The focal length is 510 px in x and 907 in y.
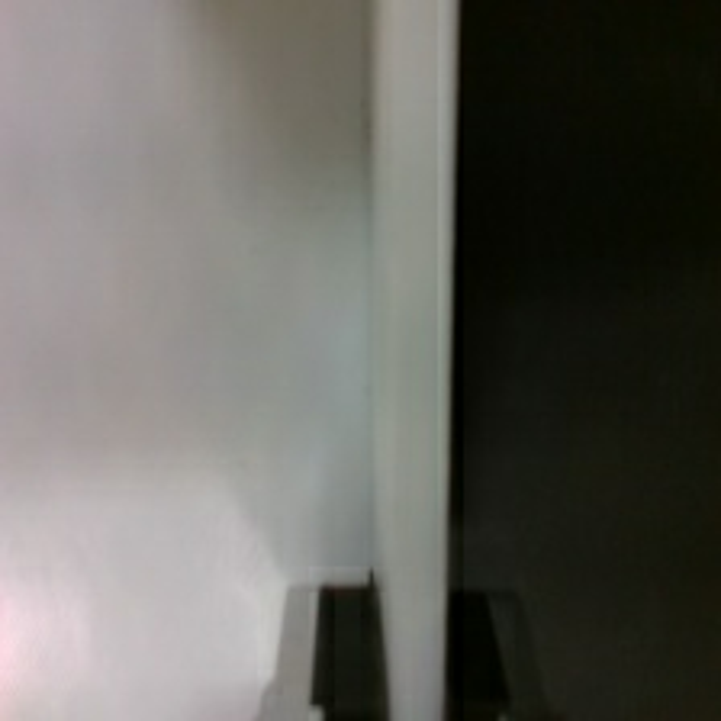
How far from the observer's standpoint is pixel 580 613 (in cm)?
11.3

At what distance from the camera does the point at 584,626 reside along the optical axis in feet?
0.374
